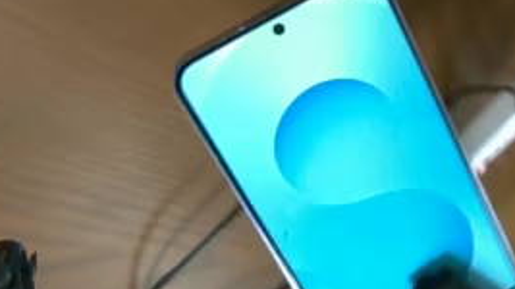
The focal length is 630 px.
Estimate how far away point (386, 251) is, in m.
0.200
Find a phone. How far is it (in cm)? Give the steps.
Location: (305, 89)
Endpoints: (266, 242), (456, 138)
Size in the image = sqrt((456 - 266)^2 + (242 - 138)^2) = 217 px
Physical size ≈ 6.7 cm
Depth = focal length * physical size / size in the image = 630 * 6.7 / 217 = 19.5 cm
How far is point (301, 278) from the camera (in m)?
0.196
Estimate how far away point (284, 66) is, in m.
0.181
